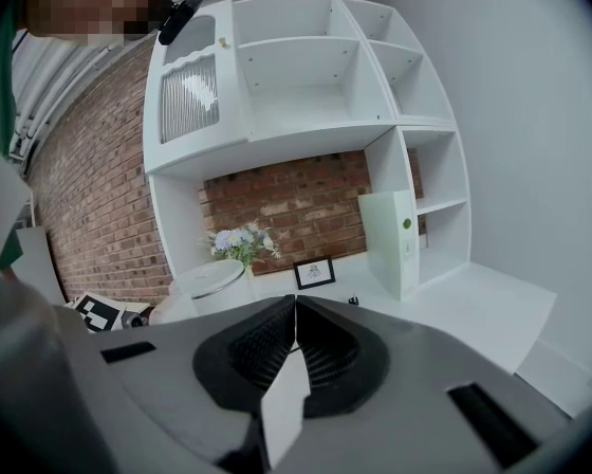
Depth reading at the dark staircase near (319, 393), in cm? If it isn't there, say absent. absent
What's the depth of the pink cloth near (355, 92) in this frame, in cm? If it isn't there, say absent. absent
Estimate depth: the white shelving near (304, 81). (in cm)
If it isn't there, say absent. 47.4
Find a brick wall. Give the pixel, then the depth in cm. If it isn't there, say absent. (294, 203), 67.6 cm
